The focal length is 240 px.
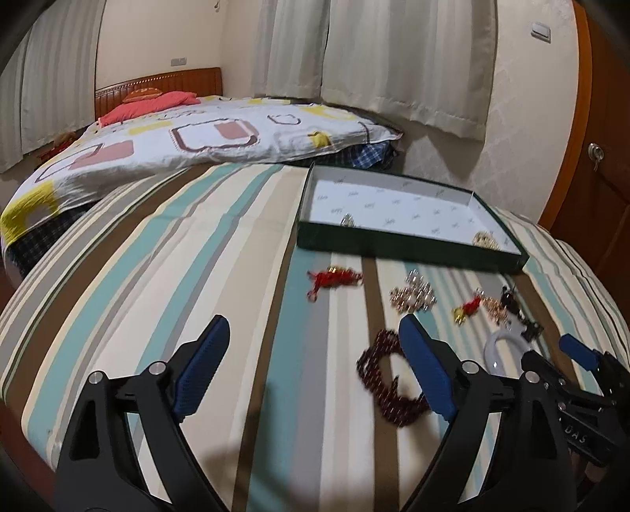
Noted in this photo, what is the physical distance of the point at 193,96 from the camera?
1.574 metres

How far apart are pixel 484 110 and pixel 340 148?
23.83 inches

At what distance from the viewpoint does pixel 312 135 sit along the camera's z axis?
0.749 m

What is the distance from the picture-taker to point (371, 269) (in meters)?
0.252

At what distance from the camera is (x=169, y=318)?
0.572ft

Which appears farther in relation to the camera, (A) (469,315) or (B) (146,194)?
(B) (146,194)

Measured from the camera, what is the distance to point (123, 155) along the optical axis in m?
0.418

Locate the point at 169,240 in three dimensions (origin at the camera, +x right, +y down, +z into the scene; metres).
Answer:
(-0.175, -0.017, 0.253)

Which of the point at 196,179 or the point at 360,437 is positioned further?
the point at 196,179

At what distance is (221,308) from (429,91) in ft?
3.424

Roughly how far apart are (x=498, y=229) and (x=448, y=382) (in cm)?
38.7

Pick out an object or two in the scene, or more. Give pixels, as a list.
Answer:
- dark red bead bracelet [387,377]
- small silvery brooch [347,220]

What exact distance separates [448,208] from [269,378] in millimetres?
418

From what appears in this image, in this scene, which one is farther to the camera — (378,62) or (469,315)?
(378,62)

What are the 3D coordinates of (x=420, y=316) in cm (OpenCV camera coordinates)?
(9.8, 5.8, 20.5)

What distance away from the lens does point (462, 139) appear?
77.8 cm

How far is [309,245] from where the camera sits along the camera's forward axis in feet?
0.865

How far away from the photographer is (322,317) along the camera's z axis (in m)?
0.197
